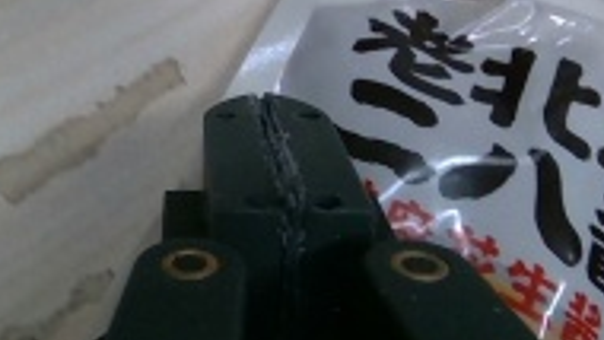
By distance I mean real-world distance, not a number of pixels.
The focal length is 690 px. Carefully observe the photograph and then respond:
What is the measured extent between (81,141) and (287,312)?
0.06 meters

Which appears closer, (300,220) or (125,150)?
(300,220)

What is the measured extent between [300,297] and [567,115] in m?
0.05

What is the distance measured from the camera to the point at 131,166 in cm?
11.8

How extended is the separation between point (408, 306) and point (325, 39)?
54 mm

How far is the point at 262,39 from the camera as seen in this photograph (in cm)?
12.7

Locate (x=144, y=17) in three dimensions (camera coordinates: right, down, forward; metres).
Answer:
(-0.030, -0.029, 0.125)

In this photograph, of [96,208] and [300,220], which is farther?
[96,208]

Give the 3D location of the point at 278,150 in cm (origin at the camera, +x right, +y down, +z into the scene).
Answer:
(-0.3, -0.2, 8.7)

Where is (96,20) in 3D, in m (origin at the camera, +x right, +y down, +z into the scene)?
(-0.038, -0.028, 0.123)

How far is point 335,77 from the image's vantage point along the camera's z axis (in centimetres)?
10.4

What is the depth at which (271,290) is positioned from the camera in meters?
0.08

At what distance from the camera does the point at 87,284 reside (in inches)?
4.43

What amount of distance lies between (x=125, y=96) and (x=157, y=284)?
6.1 centimetres

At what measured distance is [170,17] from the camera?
12.6 cm

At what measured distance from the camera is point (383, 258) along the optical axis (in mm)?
76

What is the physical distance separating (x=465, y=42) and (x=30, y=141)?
74 millimetres

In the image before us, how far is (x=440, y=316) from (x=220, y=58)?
7.3 centimetres

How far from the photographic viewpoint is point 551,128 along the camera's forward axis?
0.348 ft

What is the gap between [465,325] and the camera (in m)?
0.07
